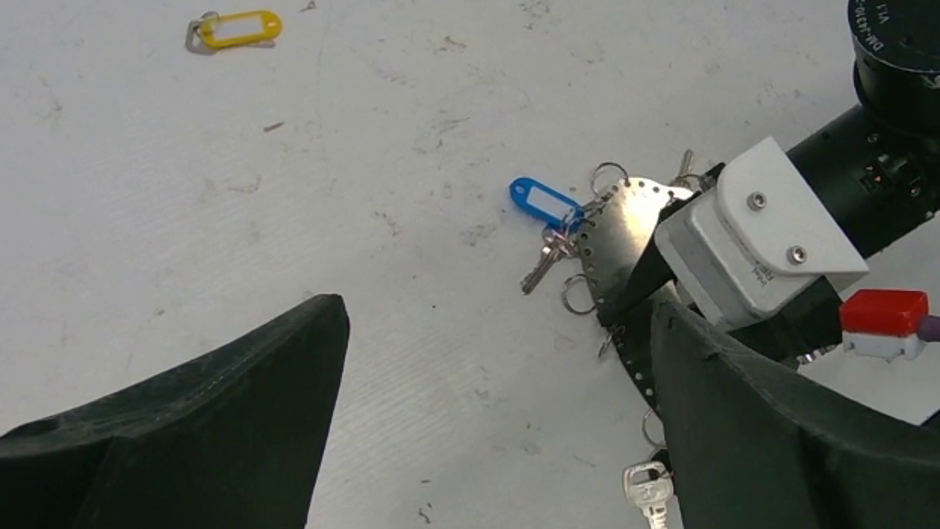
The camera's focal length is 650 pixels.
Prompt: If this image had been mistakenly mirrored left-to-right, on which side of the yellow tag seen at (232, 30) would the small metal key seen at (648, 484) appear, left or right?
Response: left

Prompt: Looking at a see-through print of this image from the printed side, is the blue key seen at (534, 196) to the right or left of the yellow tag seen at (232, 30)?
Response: right

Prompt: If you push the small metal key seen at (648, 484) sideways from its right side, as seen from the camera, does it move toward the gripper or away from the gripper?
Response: toward the gripper

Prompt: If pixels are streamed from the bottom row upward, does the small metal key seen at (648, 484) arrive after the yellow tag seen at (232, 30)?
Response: no

